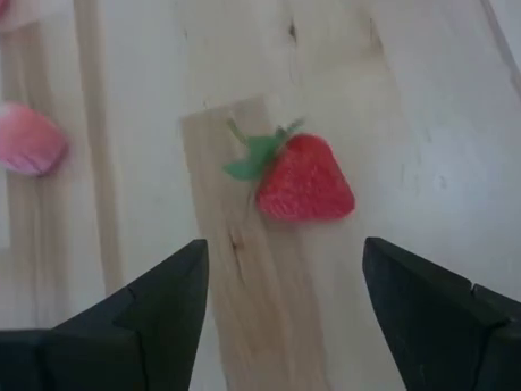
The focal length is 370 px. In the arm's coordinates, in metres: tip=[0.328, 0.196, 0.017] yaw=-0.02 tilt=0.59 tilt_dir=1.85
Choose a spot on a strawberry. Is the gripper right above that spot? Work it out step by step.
Strawberry: at (302, 185)
Spot straight below the gripper: (297, 253)
Error right in the picture: about 0.005 m
Error up in the picture: about 0.021 m
Picture right, in the arm's axes = (cos(yaw), sin(yaw)) = (cos(-0.02), sin(-0.02)) = (1.000, -0.020)
Picture up, in the arm's axes = (-sin(yaw), cos(yaw)) = (0.020, 1.000)
Move = error right * picture right + error up * picture up = 0.005 * (1.000, -0.020) + 0.021 * (0.020, 1.000) = (0.005, 0.021) m
New position = tip + move = (0.328, 0.196) + (0.005, 0.021) = (0.333, 0.217) m
Distance to move = sqrt(0.005^2 + 0.021^2) = 0.022 m
Lined up (within 0.02 m)? 0.022 >= 0.02, so no
